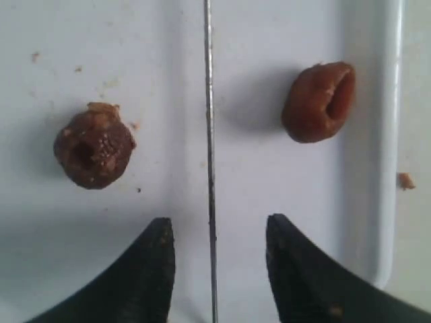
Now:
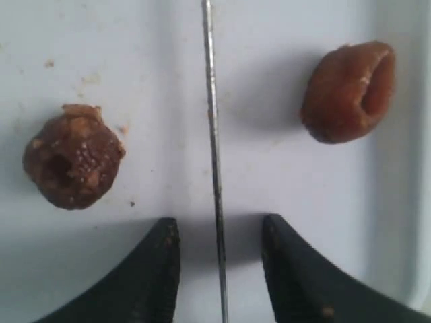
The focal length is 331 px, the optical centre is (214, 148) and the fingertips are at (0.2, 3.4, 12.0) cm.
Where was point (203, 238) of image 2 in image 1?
[198, 221]
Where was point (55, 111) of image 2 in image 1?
[80, 108]
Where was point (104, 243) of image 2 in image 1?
[114, 224]
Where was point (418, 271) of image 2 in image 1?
[381, 253]
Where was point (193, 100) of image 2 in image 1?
[194, 104]
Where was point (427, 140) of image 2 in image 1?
[384, 143]
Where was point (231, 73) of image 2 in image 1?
[227, 83]
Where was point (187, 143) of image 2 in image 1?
[188, 140]
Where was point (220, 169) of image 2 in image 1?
[214, 161]
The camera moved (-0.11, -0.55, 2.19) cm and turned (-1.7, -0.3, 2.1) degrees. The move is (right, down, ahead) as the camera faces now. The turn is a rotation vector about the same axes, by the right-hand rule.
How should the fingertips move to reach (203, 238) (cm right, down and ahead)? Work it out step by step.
In image 1: (198, 221)
Lens distortion: small
With the camera's turn undone = (198, 221) rotated by (1.7, 0.3, -2.1) degrees = (202, 211)
Shift in y = 211 - 238 = -27 px
Pixels from centre = 211 - 148 = 63 px
Depth = (focal length * move down - pixels from centre * move ahead) / shift = (331 * (-0.55) - 63 * 2.19) / (-27) = (-182.05 - 137.97) / (-27) = -320.02 / (-27) = 11.9 cm
Right of the camera = (x - centre x) * depth / focal length = (203 - 214) * 11.9 / 331 = -0.4 cm
Down from the camera = (y - centre y) * depth / focal length = (238 - 148) * 11.9 / 331 = 3.2 cm
Offset = (right, down, depth) - fingertips = (-0.4, 3.2, 11.9) - (0.2, 3.4, 12.0) = (-0.6, -0.2, -0.1) cm
Between the fingers? yes
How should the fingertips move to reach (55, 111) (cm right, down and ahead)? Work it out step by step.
In image 1: (80, 108)
Lens distortion: small
With the camera's turn undone = (80, 108) rotated by (1.7, 0.3, -2.1) degrees = (80, 103)
Shift in x = 80 - 55 = 25 px
Pixels from centre = 80 - 214 = -134 px
Depth = (focal length * move right - pixels from centre * move ahead) / shift = (331 * (-0.11) - (-134) * 2.19) / 25 = (-36.41 - (-293.46)) / 25 = 257.05 / 25 = 10.3 cm
Right of the camera = (x - centre x) * depth / focal length = (55 - 214) * 10.3 / 331 = -4.9 cm
Down from the camera = (y - centre y) * depth / focal length = (111 - 148) * 10.3 / 331 = -1.2 cm
Offset = (right, down, depth) - fingertips = (-4.9, -1.2, 10.3) - (0.2, 3.4, 12.0) = (-5.1, -4.6, -1.7) cm
Between the fingers? no
